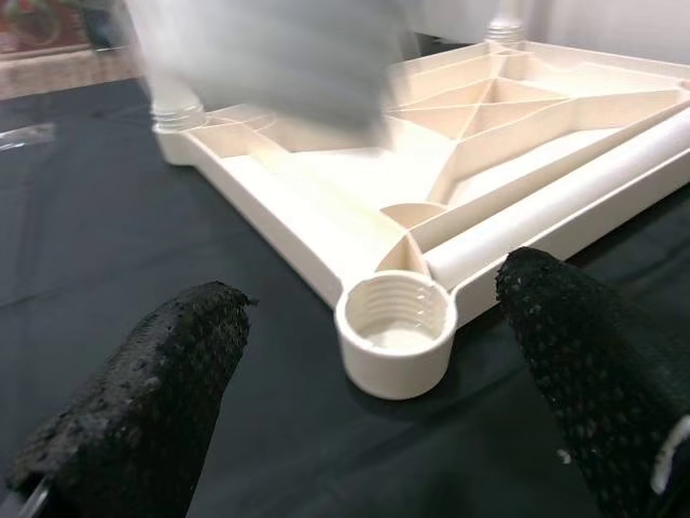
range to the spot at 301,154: 41 cm
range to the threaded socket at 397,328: 23 cm
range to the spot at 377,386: 21 cm
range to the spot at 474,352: 23 cm
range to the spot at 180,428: 7 cm
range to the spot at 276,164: 38 cm
